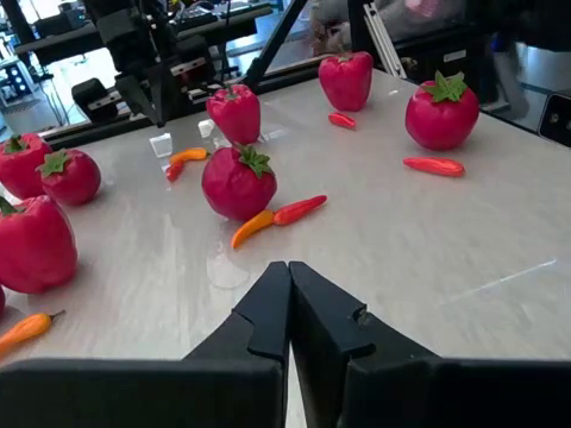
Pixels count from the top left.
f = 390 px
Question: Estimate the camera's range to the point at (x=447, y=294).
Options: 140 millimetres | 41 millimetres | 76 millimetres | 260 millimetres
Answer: 260 millimetres

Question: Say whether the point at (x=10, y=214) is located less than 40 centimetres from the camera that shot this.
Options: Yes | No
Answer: Yes

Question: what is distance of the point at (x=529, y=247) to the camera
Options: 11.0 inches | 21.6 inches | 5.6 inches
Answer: 11.0 inches

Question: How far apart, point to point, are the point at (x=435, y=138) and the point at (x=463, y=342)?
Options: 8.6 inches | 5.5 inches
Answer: 8.6 inches

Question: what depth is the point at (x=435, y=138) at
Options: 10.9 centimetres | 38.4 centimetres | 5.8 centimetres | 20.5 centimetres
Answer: 38.4 centimetres

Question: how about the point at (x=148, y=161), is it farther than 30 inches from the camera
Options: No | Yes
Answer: No

